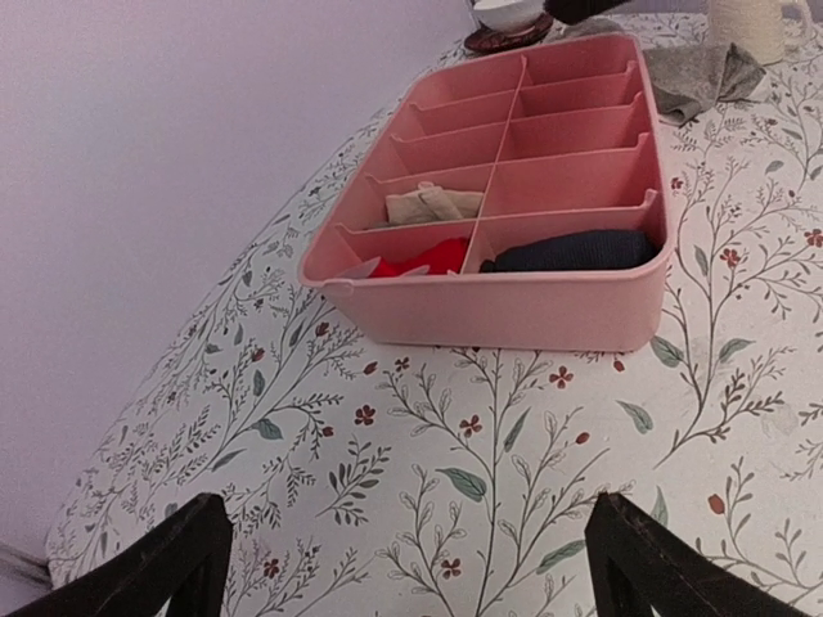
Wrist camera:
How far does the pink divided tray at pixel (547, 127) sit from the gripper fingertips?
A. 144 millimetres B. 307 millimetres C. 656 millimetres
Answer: B. 307 millimetres
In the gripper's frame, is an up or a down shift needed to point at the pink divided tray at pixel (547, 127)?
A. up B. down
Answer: A. up
